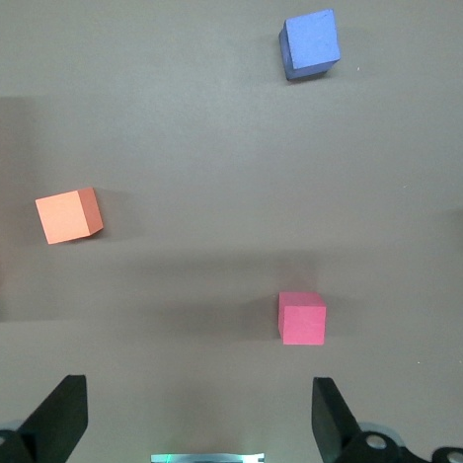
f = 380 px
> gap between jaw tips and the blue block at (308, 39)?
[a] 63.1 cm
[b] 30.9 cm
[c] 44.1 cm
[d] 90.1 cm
[c] 44.1 cm
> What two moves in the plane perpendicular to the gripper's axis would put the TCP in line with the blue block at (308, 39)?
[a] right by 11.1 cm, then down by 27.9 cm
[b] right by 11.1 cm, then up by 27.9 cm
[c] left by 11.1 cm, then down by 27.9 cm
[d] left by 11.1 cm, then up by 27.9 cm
[b] right by 11.1 cm, then up by 27.9 cm
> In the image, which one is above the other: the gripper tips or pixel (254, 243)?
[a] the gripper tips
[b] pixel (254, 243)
[b] pixel (254, 243)
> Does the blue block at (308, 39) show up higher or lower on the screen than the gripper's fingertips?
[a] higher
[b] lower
[a] higher
